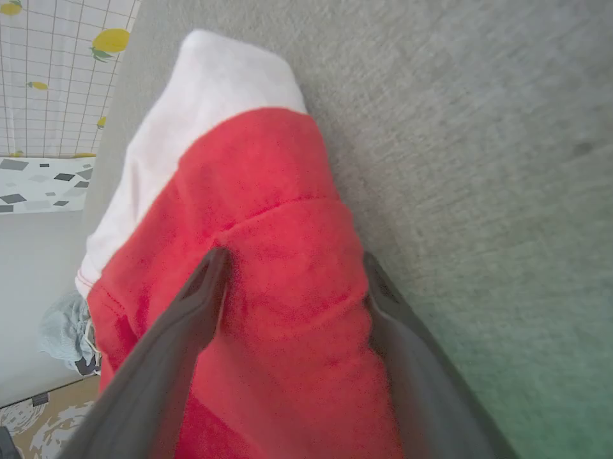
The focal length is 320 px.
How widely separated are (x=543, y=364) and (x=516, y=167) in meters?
0.046

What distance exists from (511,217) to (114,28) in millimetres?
962

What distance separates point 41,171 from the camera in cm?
111.6

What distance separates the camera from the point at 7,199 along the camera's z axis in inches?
46.73

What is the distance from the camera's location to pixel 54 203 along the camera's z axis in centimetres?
139.9

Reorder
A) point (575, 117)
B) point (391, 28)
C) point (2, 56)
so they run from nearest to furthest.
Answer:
point (575, 117) → point (391, 28) → point (2, 56)

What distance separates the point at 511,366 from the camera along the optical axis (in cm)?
8.0

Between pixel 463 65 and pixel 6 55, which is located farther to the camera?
pixel 6 55

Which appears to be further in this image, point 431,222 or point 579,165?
point 431,222

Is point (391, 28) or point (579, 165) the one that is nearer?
point (579, 165)

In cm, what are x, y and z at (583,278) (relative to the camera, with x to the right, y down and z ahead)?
(5.8, 1.0, 6.8)

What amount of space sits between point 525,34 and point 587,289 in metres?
0.055

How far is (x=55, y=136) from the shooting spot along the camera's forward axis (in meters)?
0.980

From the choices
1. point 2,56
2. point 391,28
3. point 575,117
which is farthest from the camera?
point 2,56

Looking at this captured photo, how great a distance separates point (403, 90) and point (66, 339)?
1679mm

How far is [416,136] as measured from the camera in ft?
0.285

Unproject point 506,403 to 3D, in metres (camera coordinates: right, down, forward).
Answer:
(0.050, 0.044, 0.082)

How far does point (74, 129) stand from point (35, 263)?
719 mm

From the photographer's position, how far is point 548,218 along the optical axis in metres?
0.071

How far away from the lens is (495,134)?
0.075m

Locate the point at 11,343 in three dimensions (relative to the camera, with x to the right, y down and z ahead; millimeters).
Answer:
(-1227, 481, 1177)

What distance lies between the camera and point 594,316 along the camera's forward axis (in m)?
0.068

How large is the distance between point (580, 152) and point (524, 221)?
1.7cm
